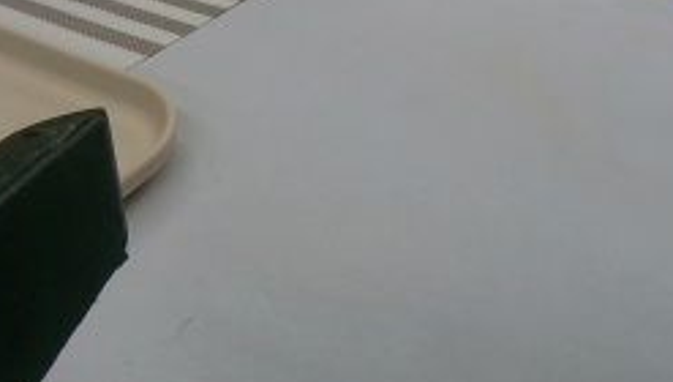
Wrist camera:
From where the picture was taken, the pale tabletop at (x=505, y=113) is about 23.7 centimeters away.
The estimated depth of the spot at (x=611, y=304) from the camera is 16.6 centimeters.
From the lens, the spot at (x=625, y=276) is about 17.4 centimeters away.
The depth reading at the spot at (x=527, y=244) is 18.3 centimeters.
